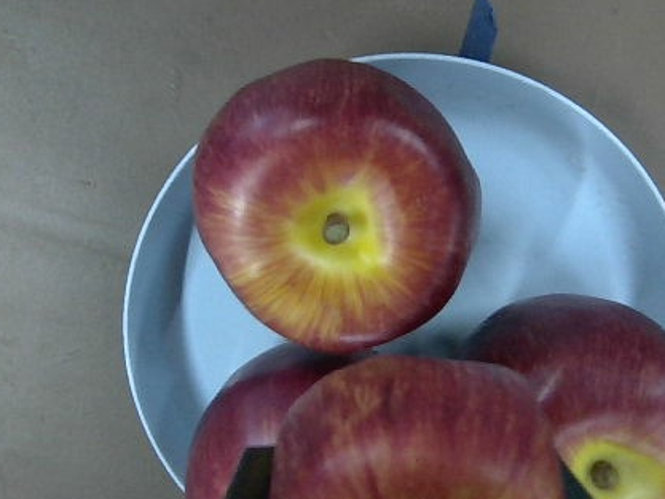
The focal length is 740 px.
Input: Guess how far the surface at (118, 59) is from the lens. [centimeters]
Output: 24.3 centimeters
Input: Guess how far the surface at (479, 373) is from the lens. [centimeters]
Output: 13.9 centimeters
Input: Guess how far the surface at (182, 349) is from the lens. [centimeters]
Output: 26.0 centimeters
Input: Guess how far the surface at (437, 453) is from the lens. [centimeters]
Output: 12.5 centimeters
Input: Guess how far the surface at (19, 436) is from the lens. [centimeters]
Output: 27.9 centimeters
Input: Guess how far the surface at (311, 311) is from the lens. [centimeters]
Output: 18.4 centimeters
